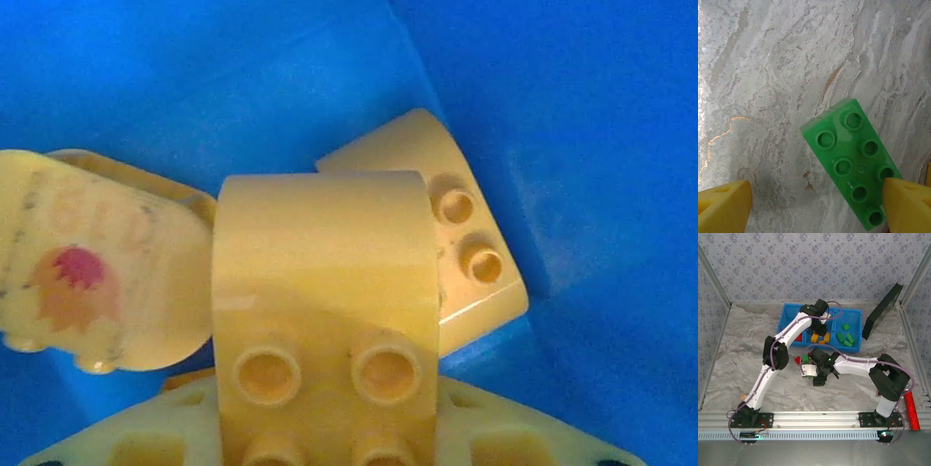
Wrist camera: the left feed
how far is the yellow four-stud brick at column 326, row 294 away from the gripper tips
Reply in plain English.
Answer: Approximately 0.036 m.
